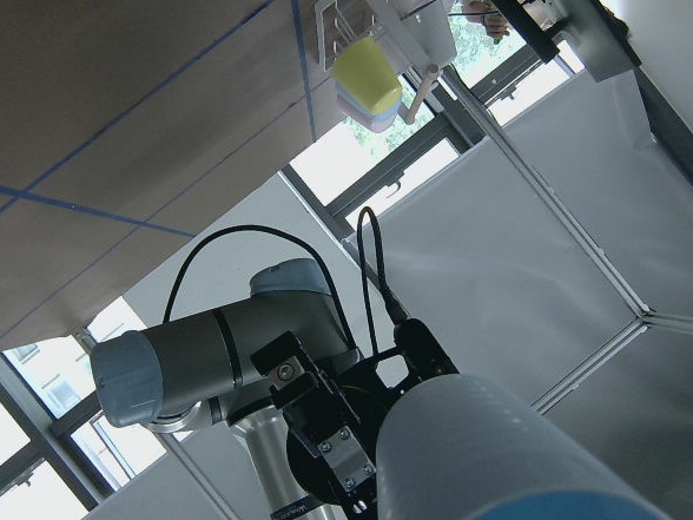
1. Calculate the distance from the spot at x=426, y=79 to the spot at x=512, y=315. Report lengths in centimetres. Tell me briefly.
About 215.3 cm apart.
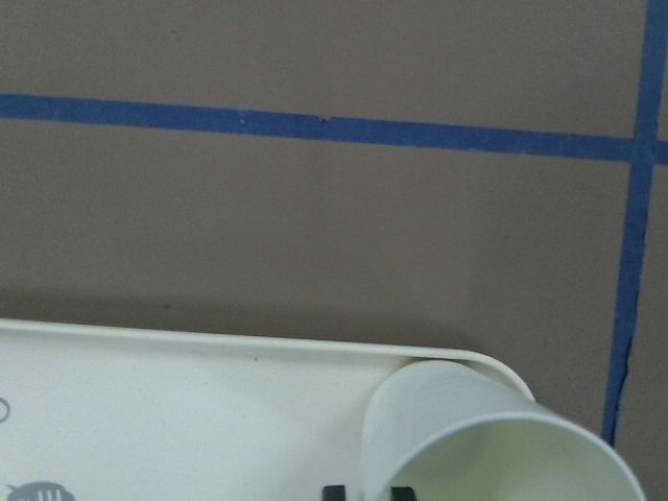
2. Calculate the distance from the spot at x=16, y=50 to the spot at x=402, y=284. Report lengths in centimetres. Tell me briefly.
About 18.2 cm apart.
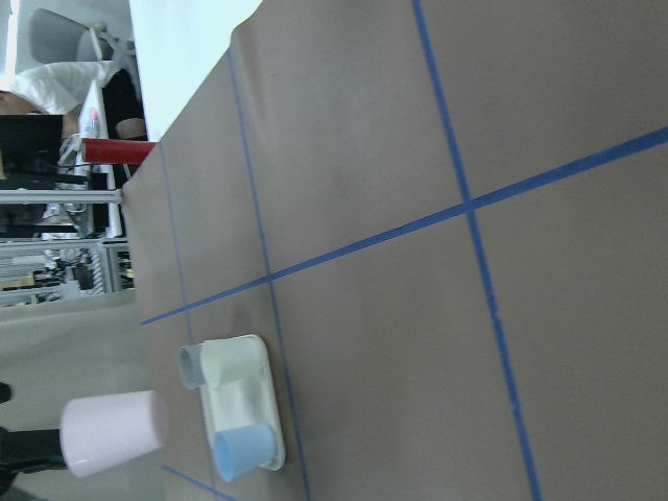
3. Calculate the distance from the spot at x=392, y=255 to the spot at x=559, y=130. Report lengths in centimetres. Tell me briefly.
About 21.9 cm apart.
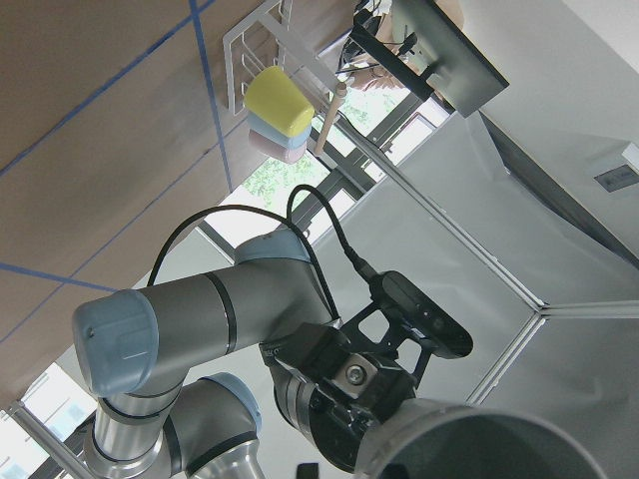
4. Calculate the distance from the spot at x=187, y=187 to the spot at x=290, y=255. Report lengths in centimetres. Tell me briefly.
About 62.7 cm apart.
